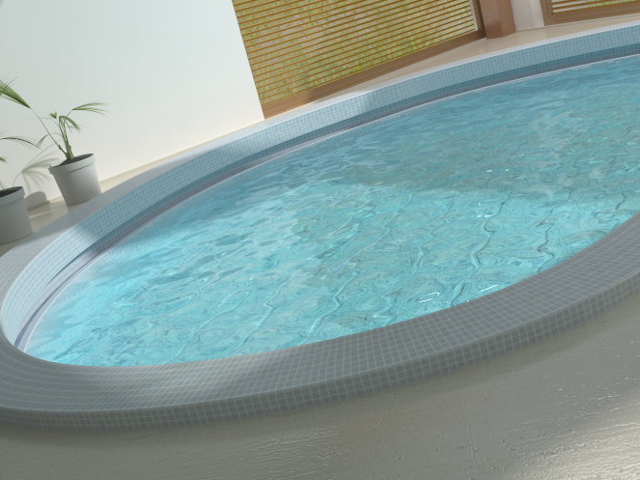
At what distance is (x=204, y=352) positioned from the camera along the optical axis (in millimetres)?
4429

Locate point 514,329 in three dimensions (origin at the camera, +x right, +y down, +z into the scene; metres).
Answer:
(0.69, 0.32, 3.00)

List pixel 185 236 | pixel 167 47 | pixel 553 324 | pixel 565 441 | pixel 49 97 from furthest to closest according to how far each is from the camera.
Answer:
pixel 167 47, pixel 49 97, pixel 185 236, pixel 553 324, pixel 565 441

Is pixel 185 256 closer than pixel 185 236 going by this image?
Yes

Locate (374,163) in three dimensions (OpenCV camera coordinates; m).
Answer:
(0.47, -0.67, 7.48)

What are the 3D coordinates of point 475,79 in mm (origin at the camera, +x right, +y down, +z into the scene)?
(1794, -1851, 9734)

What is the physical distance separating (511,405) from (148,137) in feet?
21.9

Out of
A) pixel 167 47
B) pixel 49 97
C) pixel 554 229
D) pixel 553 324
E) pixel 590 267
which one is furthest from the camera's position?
pixel 167 47

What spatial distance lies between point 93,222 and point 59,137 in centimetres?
178

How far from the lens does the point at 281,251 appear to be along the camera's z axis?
5.73 m

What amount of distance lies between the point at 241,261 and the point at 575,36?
556cm

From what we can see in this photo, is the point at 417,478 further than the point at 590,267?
No

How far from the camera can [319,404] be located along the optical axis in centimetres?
303

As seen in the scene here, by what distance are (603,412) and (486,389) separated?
43 cm

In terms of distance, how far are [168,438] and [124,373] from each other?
55cm

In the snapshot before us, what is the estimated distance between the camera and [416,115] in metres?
9.13

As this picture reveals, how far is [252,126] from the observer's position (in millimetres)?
9504

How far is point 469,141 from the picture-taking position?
7353 millimetres

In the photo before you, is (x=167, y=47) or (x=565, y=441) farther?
(x=167, y=47)

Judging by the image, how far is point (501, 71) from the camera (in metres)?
9.61

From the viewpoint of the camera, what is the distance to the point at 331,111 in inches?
359

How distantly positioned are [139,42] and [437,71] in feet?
10.7

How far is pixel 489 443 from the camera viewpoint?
2.52 m
